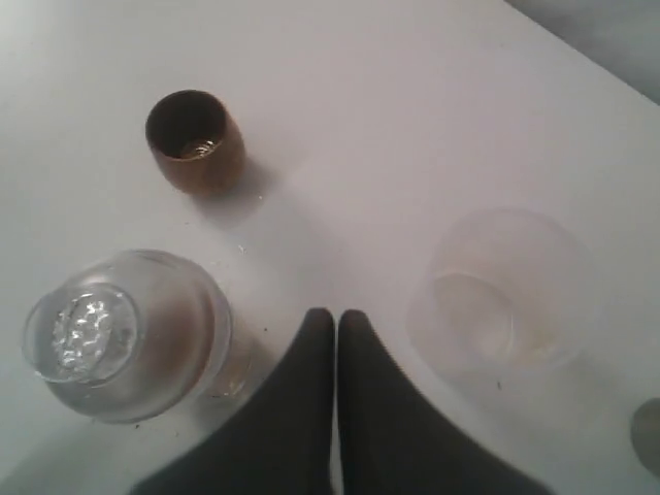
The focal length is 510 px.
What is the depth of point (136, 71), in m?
0.51
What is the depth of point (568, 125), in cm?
47.2
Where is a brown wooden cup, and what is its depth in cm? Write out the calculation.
Position in the image: (193, 134)
Edge pixels: (172, 94), (220, 191)
Size in pixels = sqrt((220 - 172)^2 + (191 - 94)^2) = 108 px
Physical size: about 8.4 cm
Distance from the camera = focal length * physical size / size in pixels = 510 * 8.4 / 108 = 39.7 cm
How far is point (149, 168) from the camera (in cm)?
47.0
